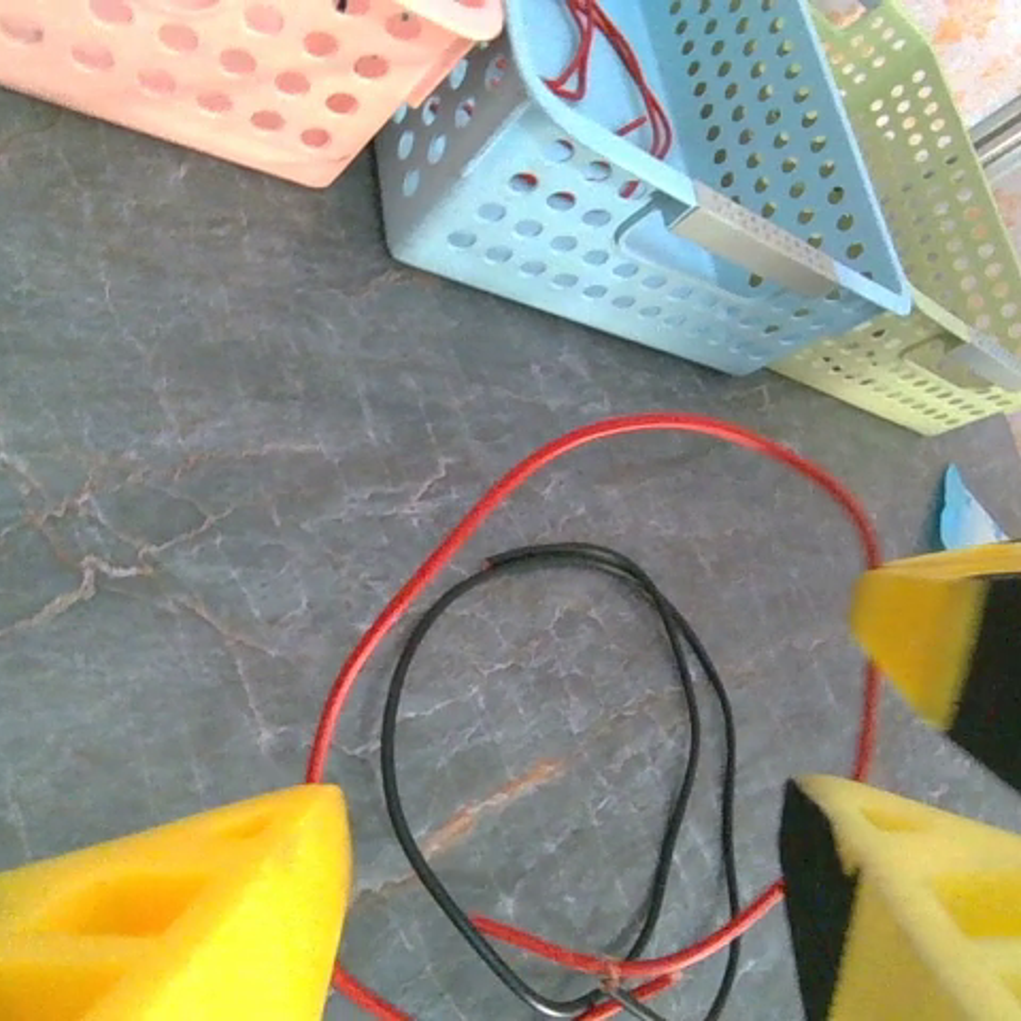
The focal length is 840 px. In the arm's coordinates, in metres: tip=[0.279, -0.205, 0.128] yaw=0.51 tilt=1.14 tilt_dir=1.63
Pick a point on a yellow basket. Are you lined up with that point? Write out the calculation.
Yellow basket: pixel (971, 356)
Spot straight below the gripper: (178, 891)
Error right in the image ≈ 0.292 m
Error up in the image ≈ 0.243 m
Image right, in the arm's axes = (cos(yaw), sin(yaw)) = (cos(0.51), sin(0.51)) = (0.873, 0.488)
Image up, in the arm's axes = (-sin(yaw), cos(yaw)) = (-0.488, 0.873)
Move = error right × image right + error up × image up = 0.292 × (0.873, 0.488) + 0.243 × (-0.488, 0.873) = (0.136, 0.355) m
Target = tip + move = (0.279, -0.205) + (0.136, 0.355) = (0.415, 0.150) m
Distance to move = √(0.136² + 0.355²) = 0.380 m
Lined up (within 0.02 m)? 0.380 ≥ 0.02, so no
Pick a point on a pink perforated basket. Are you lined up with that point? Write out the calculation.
Pink perforated basket: pixel (279, 86)
Spot straight below the gripper: (178, 891)
Error right in the image ≈ -0.029 m (measured parallel to the ground, though from here the point appears right of the landing spot)
Error up in the image ≈ 0.188 m
Image right, in the arm's axes = (cos(yaw), sin(yaw)) = (cos(0.51), sin(0.51)) = (0.873, 0.488)
Image up, in the arm's axes = (-sin(yaw), cos(yaw)) = (-0.488, 0.873)
Move = error right × image right + error up × image up = -0.029 × (0.873, 0.488) + 0.188 × (-0.488, 0.873) = (-0.117, 0.150) m
Target = tip + move = (0.279, -0.205) + (-0.117, 0.150) = (0.162, -0.055) m
Distance to move = √((-0.117)² + 0.150²) = 0.190 m
Lined up (within 0.02 m)? 0.190 ≥ 0.02, so no
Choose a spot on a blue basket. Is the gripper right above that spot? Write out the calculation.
Blue basket: pixel (724, 254)
Spot straight below the gripper: (178, 891)
Error right in the image ≈ 0.105 m
Error up in the image ≈ 0.188 m
Image right, in the arm's axes = (cos(yaw), sin(yaw)) = (cos(0.51), sin(0.51)) = (0.873, 0.488)
Image up, in the arm's axes = (-sin(yaw), cos(yaw)) = (-0.488, 0.873)
Move = error right × image right + error up × image up = 0.105 × (0.873, 0.488) + 0.188 × (-0.488, 0.873) = (0.000, 0.215) m
Target = tip + move = (0.279, -0.205) + (0.000, 0.215) = (0.279, 0.010) m
Distance to move = √(0.000² + 0.215²) = 0.215 m
Lined up (within 0.02 m)? 0.215 ≥ 0.02, so no
